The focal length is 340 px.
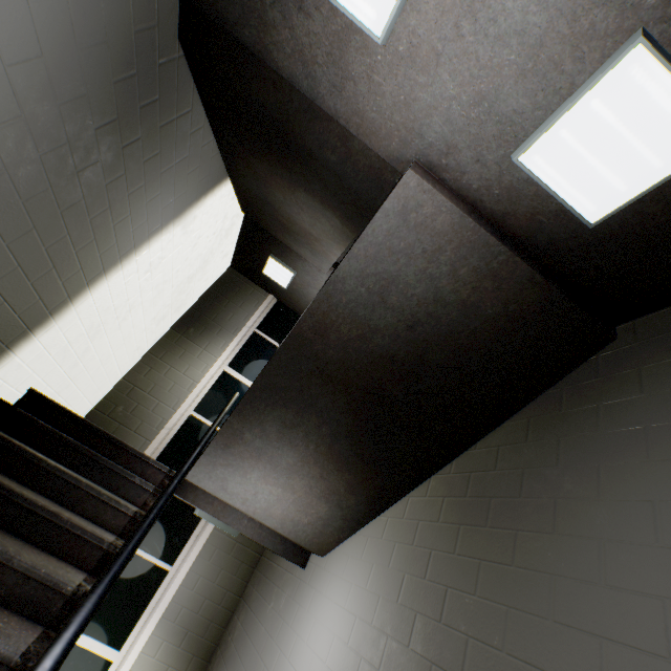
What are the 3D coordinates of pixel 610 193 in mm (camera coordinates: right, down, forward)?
(1189, -614, 1449)

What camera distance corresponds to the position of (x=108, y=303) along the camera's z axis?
3129 mm

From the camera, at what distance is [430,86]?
1481mm

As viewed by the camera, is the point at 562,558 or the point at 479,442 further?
the point at 479,442

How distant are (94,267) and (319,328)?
1.88m

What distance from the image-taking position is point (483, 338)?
2.01 metres

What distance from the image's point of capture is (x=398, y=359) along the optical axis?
2.16 m

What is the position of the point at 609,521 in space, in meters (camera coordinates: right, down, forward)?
(1.14, 0.77, 1.39)

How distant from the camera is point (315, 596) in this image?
2.92m

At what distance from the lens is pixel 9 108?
140 centimetres

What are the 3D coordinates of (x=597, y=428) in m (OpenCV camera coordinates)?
(1.31, 0.46, 1.68)

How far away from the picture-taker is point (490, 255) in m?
1.80

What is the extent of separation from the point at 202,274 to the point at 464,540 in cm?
468

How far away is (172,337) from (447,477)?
4530 millimetres

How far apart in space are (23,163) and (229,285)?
445 centimetres

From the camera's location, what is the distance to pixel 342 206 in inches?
102

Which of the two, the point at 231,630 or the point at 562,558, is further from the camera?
the point at 231,630

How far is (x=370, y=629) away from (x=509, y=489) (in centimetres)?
129

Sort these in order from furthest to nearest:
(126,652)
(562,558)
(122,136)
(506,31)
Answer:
(126,652), (122,136), (562,558), (506,31)

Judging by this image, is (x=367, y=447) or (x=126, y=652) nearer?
(x=367, y=447)

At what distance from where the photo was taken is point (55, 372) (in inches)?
120

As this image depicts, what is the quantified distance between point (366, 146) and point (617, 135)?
116cm

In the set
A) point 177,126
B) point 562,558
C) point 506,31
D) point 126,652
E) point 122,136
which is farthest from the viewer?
point 126,652
